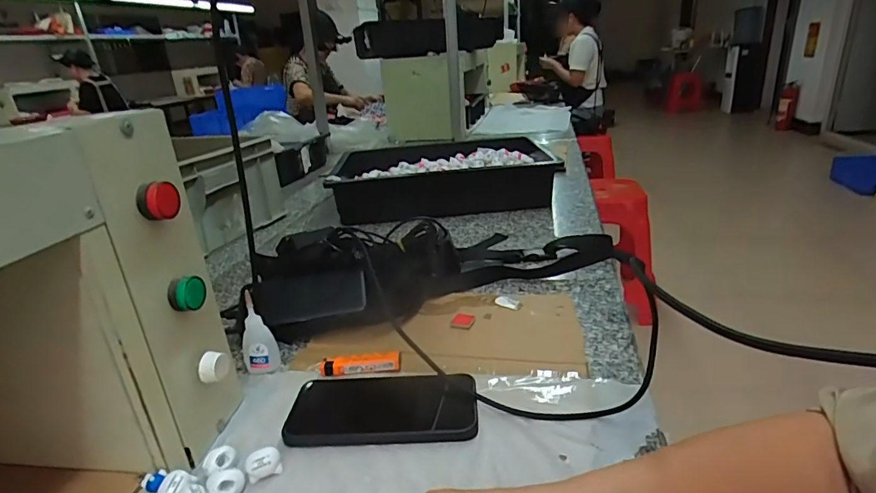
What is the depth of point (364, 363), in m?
0.492
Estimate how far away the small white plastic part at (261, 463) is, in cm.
37.9
